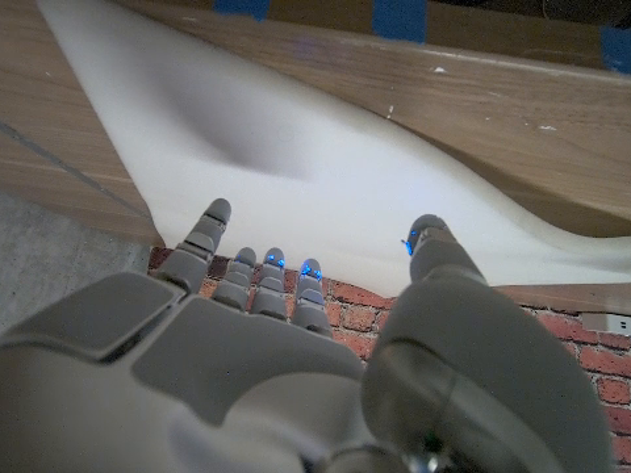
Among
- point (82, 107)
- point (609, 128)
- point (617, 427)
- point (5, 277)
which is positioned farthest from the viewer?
point (617, 427)

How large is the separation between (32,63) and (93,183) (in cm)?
21.9

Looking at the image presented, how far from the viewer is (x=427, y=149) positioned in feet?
0.606

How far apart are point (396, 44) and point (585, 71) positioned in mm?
81

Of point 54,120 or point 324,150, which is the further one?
point 54,120

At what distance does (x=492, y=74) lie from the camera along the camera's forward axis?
139mm

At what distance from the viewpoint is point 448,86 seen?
148 millimetres

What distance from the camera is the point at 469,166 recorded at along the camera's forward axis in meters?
0.212

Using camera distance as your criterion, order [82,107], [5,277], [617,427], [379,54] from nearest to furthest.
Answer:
[379,54] < [82,107] < [5,277] < [617,427]

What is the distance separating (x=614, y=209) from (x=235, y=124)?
0.983ft

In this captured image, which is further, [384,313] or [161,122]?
[384,313]

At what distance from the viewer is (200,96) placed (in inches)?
6.41

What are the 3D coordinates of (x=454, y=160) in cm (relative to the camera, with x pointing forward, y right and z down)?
(19.2, 8.7, -4.4)

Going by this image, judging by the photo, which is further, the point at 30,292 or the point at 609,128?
the point at 30,292

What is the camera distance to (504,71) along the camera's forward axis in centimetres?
13.7

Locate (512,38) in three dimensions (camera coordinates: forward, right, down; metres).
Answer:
(0.131, 0.082, -0.077)

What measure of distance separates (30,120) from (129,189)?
138mm

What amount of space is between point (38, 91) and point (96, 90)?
0.067m

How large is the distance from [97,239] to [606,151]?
871mm

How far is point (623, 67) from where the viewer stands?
0.134 metres

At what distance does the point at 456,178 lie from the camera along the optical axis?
0.193 m

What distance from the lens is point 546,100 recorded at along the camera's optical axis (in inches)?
5.89

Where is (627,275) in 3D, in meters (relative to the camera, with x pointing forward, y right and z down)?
(0.374, 0.375, 0.044)
